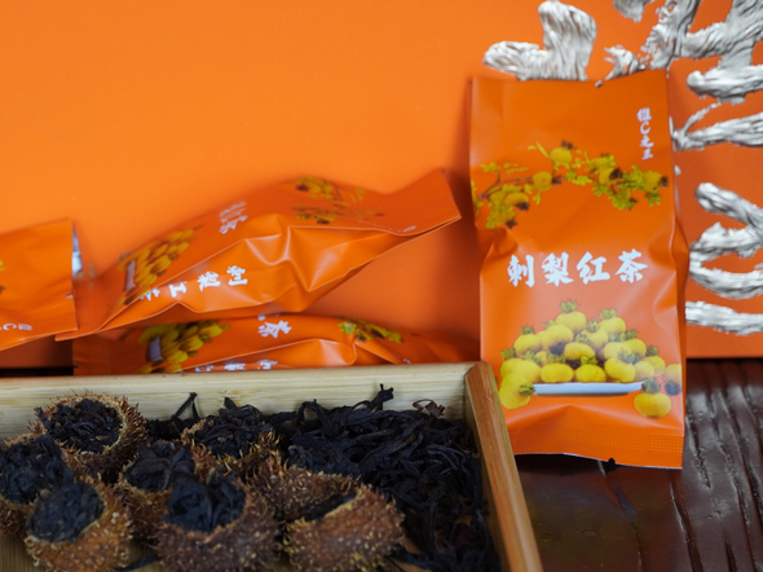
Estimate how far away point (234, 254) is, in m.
1.232
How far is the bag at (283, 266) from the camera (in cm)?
124.5
